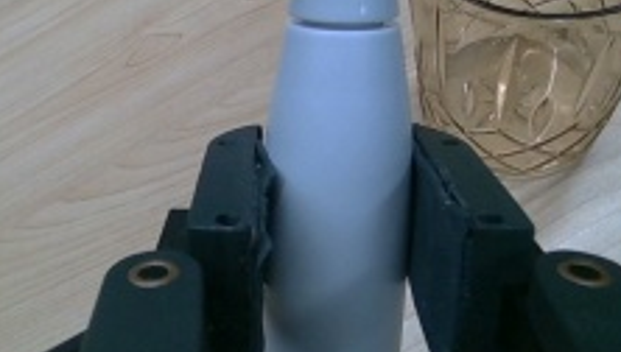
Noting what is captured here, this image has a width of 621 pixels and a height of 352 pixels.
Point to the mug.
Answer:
(552, 4)

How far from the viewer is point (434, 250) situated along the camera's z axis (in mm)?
87

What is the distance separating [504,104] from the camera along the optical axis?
7.52 inches

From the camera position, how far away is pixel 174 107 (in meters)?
0.279

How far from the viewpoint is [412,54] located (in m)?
0.271

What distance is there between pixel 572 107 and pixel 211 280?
0.494 ft

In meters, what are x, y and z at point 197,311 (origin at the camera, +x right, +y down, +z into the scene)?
(-0.012, 0.014, 0.065)

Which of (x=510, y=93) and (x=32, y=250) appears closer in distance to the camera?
(x=510, y=93)

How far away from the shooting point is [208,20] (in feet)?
0.979

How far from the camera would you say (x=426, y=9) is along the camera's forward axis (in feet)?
0.573

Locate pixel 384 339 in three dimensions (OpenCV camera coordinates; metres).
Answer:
(0.012, 0.026, 0.101)

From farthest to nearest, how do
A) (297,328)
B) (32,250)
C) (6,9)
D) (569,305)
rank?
(6,9) > (32,250) > (297,328) > (569,305)

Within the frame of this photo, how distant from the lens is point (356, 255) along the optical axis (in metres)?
0.093

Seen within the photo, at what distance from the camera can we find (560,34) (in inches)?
6.05

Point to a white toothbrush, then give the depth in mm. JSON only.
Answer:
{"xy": [339, 88], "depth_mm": 86}

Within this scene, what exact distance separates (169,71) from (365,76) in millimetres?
220

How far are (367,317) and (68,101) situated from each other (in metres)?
0.240

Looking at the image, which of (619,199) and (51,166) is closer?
(619,199)

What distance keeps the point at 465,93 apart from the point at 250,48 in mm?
125
